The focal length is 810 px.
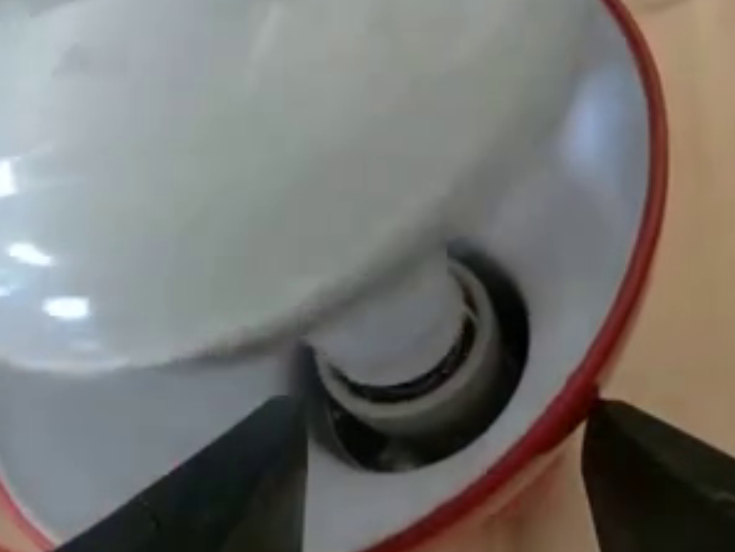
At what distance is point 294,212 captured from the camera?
0.299 ft

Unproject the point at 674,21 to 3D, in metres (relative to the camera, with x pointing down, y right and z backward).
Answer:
(-0.100, 0.121, -0.317)

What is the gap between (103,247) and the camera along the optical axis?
9.3 centimetres

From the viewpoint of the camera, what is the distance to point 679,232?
0.861ft

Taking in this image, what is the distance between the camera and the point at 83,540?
0.067m

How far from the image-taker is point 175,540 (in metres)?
0.066

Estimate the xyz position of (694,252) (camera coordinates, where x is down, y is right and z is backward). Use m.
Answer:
(-0.007, 0.105, -0.257)

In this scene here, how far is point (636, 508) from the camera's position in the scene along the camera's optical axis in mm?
87

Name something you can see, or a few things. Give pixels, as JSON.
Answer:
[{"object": "small white pear-shaped lightbulb", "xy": [219, 113]}]

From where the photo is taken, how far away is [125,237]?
0.304 ft

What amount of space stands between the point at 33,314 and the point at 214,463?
2.9 centimetres

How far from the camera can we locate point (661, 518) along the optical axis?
0.267 feet

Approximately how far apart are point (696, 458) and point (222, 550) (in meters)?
0.051

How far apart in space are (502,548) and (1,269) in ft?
0.548
